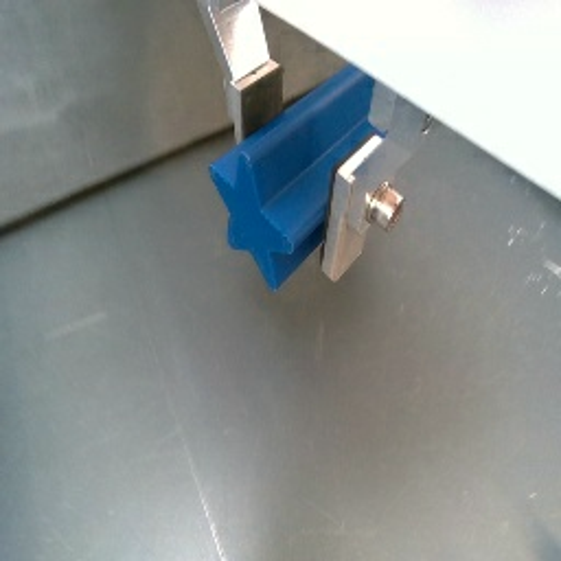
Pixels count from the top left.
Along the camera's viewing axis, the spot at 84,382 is 6 inches out.
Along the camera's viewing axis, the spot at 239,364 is 6 inches out.
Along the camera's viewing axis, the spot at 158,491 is 5 inches out.
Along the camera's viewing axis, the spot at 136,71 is 8 inches out.
